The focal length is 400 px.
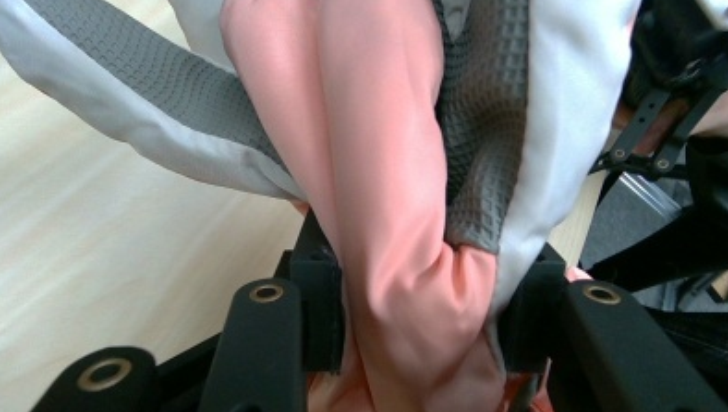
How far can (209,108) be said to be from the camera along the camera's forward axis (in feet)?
0.291

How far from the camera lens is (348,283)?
7.7cm

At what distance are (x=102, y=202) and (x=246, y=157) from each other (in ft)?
0.547

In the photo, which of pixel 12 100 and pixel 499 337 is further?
pixel 12 100

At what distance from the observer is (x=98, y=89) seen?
0.083 meters

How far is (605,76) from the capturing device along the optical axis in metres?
0.061

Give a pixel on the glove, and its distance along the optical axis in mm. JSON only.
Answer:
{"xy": [388, 167], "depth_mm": 67}

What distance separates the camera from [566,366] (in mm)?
70

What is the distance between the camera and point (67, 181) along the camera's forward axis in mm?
210

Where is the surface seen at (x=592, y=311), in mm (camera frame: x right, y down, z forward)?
(38, 18, 66)

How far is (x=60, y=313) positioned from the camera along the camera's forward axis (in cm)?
19.1

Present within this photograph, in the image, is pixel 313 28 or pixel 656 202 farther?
pixel 656 202

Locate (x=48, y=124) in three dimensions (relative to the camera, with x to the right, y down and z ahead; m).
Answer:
(-0.168, -0.043, 0.216)

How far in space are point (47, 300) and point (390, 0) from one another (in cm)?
21.2

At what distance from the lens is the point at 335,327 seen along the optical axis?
0.079 metres

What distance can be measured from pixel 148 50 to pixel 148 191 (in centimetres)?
15.4

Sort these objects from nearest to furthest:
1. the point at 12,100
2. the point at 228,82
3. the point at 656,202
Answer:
the point at 228,82
the point at 12,100
the point at 656,202

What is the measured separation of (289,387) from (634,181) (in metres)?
1.751
